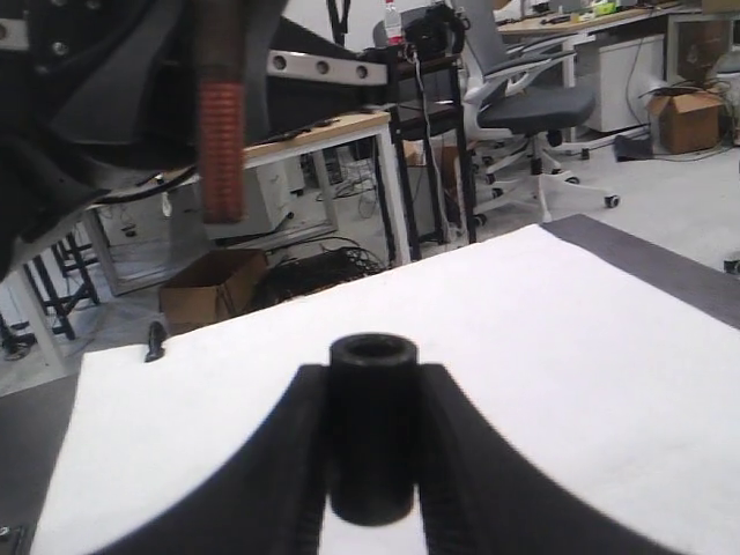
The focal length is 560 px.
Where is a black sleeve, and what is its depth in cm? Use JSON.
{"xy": [372, 428], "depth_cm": 10.6}
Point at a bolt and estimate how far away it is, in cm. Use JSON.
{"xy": [155, 339], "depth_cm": 67.0}
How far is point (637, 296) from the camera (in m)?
0.571
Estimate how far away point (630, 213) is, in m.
2.360
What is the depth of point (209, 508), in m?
0.068
